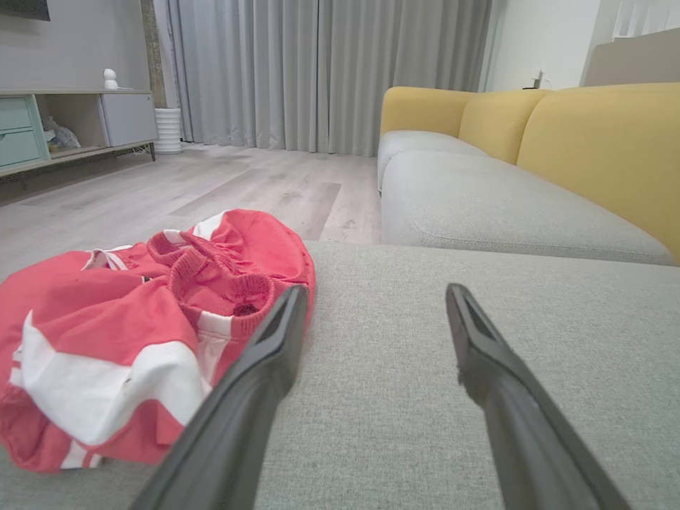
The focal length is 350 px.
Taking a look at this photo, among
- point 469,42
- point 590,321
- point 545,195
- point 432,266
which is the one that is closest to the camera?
point 590,321

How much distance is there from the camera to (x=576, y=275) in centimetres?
37.9

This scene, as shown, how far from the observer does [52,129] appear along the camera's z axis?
2.14 metres

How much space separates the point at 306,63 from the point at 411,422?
3815 mm

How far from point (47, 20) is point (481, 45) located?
10.926ft

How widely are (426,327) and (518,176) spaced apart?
3.374 ft

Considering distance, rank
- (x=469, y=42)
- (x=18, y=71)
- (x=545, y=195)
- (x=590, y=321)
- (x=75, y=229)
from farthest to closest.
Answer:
(x=469, y=42) → (x=18, y=71) → (x=75, y=229) → (x=545, y=195) → (x=590, y=321)

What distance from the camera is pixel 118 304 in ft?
0.65

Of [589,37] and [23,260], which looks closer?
[23,260]

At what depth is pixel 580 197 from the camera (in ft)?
3.04

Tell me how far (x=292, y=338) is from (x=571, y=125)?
1404 millimetres

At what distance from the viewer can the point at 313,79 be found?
3.50 m

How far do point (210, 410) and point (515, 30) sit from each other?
3.28 m

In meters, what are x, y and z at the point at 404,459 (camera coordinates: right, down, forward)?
(0.036, 0.114, 0.184)

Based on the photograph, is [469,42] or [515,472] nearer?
[515,472]

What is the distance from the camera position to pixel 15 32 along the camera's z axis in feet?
6.63

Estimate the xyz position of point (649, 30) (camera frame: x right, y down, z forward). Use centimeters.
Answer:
(137.8, -101.9, 138.6)

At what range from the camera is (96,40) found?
8.477 ft

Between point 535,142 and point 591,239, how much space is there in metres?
0.95

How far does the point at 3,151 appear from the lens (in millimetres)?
1675

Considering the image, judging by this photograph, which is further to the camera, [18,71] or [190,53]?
[190,53]

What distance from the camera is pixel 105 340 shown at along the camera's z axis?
18.2 cm

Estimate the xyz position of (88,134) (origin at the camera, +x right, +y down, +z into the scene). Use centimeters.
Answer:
(-155.9, -75.3, 230.3)
